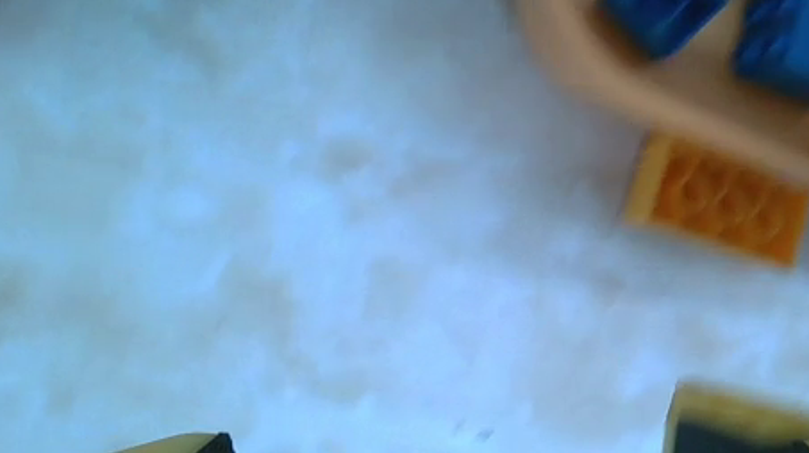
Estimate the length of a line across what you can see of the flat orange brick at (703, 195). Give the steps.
Actual size ≈ 6.8 cm
Endpoints: (635, 175), (804, 225)
Size in the image = √((804 - 635)² + (225 - 175)²) = 176 px
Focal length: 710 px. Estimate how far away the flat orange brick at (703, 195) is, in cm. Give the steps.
Depth = focal length · actual size / size in the image = 710 · 6.8 / 176 = 27.4 cm
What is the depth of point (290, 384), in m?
0.237
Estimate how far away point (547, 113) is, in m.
0.260
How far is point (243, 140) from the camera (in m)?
0.233
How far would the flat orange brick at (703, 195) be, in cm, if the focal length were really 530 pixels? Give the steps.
Depth = focal length · actual size / size in the image = 530 · 6.8 / 176 = 20.5 cm
